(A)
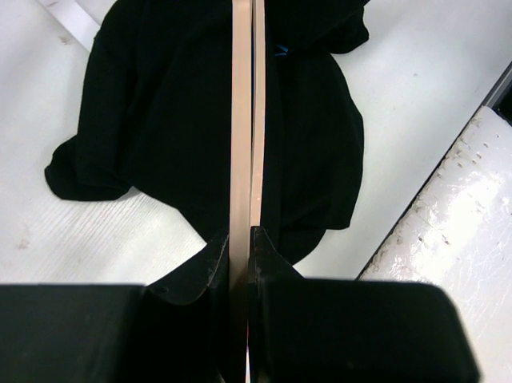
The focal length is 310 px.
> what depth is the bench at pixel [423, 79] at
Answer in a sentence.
The range from the camera to the bench at pixel [423, 79] is 39.8 cm.
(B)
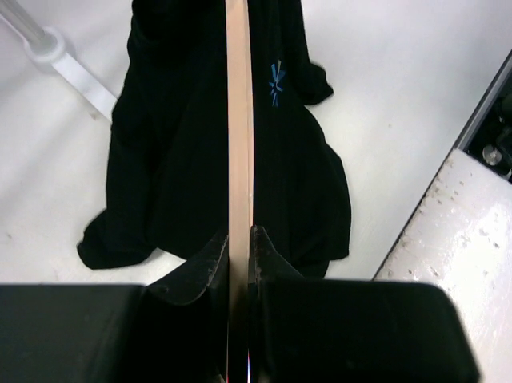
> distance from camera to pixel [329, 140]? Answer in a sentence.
The z-distance from the camera to pixel [329, 140] is 44.9 cm.
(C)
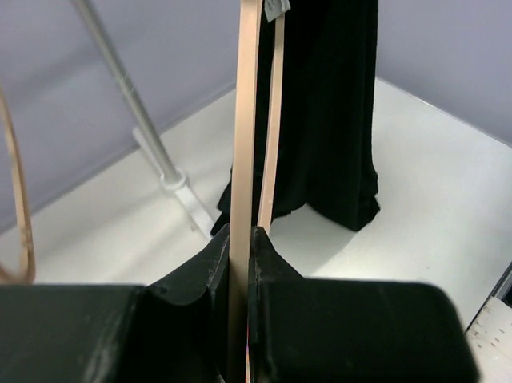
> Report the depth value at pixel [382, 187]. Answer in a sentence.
The depth of pixel [382, 187] is 62.9 cm.
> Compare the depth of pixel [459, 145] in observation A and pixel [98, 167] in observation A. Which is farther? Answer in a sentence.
Of the two, pixel [459, 145] in observation A and pixel [98, 167] in observation A, the farther is pixel [459, 145] in observation A.
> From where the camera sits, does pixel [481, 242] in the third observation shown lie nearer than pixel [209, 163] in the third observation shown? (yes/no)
Yes
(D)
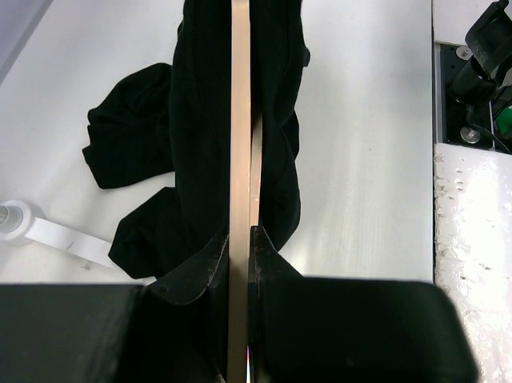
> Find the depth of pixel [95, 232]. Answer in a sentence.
Looking through the camera, pixel [95, 232] is about 41.9 cm away.
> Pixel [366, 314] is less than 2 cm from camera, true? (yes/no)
No
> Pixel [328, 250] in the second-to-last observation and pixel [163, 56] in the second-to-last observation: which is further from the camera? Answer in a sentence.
Between pixel [328, 250] in the second-to-last observation and pixel [163, 56] in the second-to-last observation, the more distant from the lens is pixel [163, 56] in the second-to-last observation.
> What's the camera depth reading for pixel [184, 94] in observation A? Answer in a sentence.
The distance between the lens and pixel [184, 94] in observation A is 29.7 cm.
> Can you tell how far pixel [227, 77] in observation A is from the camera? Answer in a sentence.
Pixel [227, 77] in observation A appears at a camera distance of 29.8 cm.
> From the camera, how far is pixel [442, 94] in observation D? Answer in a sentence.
Along the camera's viewing axis, pixel [442, 94] in observation D is 50.0 cm out.
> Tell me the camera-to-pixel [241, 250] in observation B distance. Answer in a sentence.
Looking through the camera, pixel [241, 250] in observation B is about 10.2 cm away.
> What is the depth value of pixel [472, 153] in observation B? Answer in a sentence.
In camera coordinates, pixel [472, 153] in observation B has a depth of 45.6 cm.
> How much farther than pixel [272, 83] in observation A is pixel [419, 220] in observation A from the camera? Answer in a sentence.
Along the optical axis, pixel [419, 220] in observation A is offset behind pixel [272, 83] in observation A by 8.1 cm.
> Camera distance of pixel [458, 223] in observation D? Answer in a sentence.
From the lens, pixel [458, 223] in observation D is about 42.1 cm away.
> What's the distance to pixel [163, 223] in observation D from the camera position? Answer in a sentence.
Pixel [163, 223] in observation D has a depth from the camera of 39.8 cm.
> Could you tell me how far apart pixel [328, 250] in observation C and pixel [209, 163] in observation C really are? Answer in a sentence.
The estimated distance from pixel [209, 163] in observation C to pixel [328, 250] in observation C is 31.4 cm.
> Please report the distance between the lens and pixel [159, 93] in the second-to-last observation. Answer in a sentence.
The z-distance from the camera to pixel [159, 93] in the second-to-last observation is 71.3 cm.
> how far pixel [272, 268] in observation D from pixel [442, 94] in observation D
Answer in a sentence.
Pixel [272, 268] in observation D and pixel [442, 94] in observation D are 54.2 cm apart.
